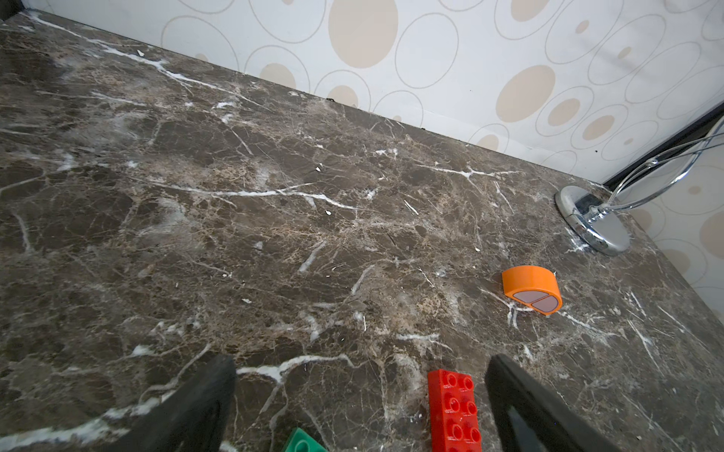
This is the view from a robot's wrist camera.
[INFO] range to the point at (410, 129): 456 mm.
[INFO] sensor-to-point at (541, 220) distance: 443 mm.
[INFO] the point at (463, 306) camera distance: 281 mm.
